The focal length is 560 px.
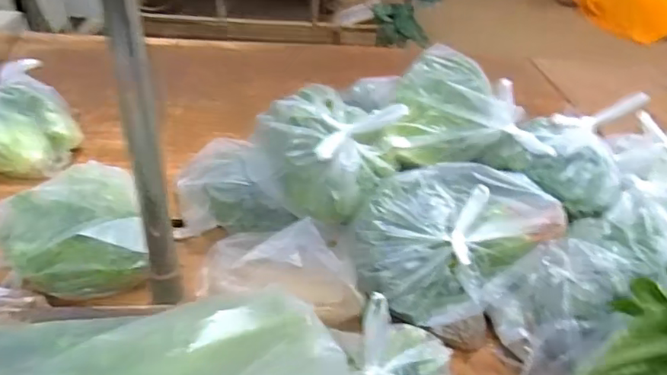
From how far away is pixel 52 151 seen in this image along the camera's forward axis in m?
1.05

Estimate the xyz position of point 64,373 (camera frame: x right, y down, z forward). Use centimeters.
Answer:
(-22.6, 15.6, 46.9)

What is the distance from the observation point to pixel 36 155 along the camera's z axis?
3.375ft

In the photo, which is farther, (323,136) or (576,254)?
(323,136)

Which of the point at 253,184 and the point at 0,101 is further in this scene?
the point at 0,101

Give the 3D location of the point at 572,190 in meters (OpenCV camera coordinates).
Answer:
(0.372, 0.004, 0.869)

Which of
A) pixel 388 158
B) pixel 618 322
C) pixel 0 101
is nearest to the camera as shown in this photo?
pixel 618 322

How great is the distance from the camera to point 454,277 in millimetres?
789

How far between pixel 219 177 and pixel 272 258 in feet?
0.61

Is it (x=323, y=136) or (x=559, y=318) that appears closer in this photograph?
(x=559, y=318)

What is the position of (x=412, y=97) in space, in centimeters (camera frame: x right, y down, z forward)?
(13.5, -15.4, 95.5)

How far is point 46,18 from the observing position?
7.830ft

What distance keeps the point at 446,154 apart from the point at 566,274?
30.9 cm

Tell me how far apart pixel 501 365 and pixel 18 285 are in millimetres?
726

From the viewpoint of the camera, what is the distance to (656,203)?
31.47 inches

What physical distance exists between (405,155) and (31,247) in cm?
58.8

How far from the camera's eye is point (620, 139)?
3.710ft

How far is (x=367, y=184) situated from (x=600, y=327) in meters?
0.38

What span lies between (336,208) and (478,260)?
22.4 cm

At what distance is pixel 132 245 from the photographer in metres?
0.82

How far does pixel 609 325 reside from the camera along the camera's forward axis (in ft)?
2.34

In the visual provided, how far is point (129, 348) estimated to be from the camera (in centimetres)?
50.3

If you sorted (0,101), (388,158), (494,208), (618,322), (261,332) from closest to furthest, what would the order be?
1. (261,332)
2. (618,322)
3. (494,208)
4. (388,158)
5. (0,101)
